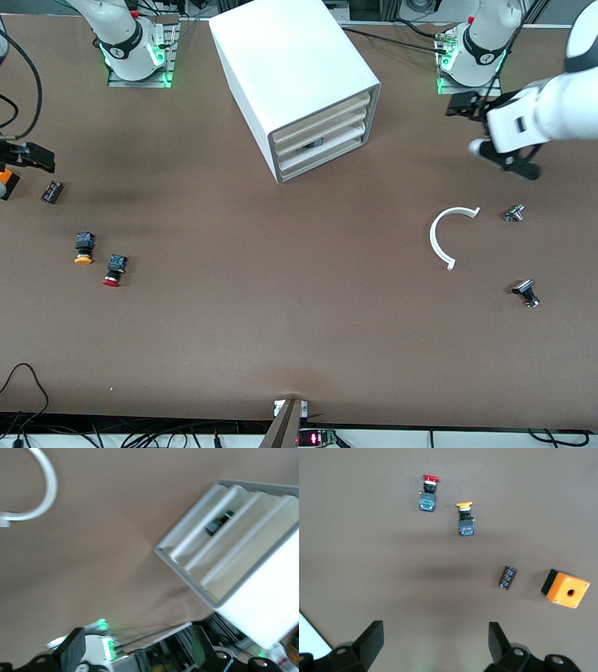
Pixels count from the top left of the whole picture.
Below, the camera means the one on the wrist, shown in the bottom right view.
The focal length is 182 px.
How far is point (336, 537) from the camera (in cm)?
46.6
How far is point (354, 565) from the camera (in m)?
0.490
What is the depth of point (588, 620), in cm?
57.5
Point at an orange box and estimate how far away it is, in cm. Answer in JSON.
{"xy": [566, 589], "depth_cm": 46.6}
